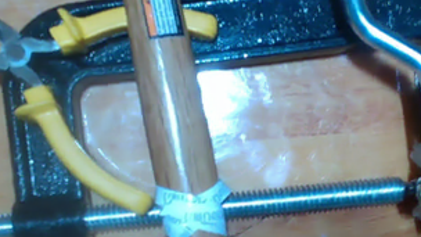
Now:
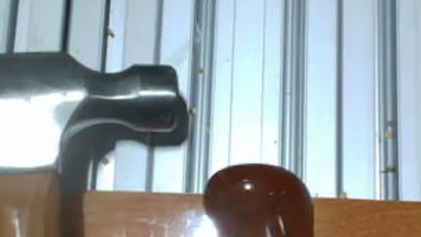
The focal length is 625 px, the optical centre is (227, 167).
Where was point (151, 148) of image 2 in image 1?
out of view
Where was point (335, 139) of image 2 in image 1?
out of view
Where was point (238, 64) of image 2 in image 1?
out of view
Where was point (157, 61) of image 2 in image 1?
out of view
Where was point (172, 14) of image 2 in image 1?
out of view
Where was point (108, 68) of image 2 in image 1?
out of view
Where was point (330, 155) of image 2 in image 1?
out of view
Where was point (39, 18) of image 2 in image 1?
out of view
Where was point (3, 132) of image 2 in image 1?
out of view
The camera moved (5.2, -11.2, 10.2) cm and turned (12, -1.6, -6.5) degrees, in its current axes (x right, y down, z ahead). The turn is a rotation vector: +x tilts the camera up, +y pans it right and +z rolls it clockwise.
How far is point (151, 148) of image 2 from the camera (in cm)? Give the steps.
In image 1: out of view, so can't triangulate
Estimated depth ≈ 30.0 cm
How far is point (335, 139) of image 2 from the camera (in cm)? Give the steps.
In image 1: out of view, so can't triangulate
Estimated depth ≈ 30.1 cm
